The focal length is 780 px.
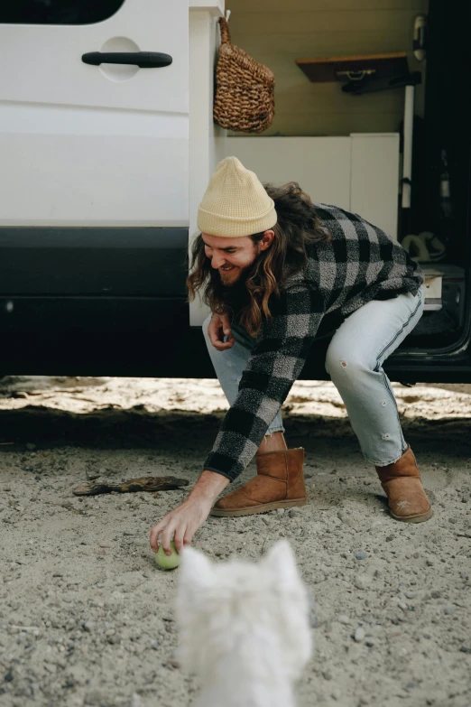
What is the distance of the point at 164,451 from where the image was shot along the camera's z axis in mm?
3420

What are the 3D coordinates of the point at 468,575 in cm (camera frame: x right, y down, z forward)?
(66, 63, 222)

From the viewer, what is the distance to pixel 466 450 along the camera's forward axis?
343 cm

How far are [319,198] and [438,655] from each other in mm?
3814

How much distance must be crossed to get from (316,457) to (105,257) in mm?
1282

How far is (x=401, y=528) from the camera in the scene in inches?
99.8

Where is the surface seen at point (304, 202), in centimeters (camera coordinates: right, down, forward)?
(22, -47, 247)

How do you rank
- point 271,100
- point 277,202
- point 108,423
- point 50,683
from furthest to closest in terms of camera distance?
1. point 108,423
2. point 271,100
3. point 277,202
4. point 50,683

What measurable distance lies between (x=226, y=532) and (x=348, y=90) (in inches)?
162

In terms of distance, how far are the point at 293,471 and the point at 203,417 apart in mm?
1482

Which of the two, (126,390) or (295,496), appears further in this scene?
(126,390)

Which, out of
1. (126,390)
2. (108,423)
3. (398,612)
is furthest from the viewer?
(126,390)

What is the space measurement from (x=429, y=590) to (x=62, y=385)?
3.26 metres

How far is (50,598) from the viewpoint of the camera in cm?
204

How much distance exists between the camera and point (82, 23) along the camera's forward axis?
2.59 metres

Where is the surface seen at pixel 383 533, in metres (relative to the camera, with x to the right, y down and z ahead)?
(0.47, 0.57, 2.50)

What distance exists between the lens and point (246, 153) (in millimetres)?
5375

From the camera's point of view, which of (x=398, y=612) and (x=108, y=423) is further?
(x=108, y=423)

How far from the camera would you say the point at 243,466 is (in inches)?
85.1

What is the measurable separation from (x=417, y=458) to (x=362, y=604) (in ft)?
4.39

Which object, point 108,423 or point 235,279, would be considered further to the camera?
point 108,423

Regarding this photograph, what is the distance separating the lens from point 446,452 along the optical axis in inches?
133

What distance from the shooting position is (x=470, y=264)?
2.80m
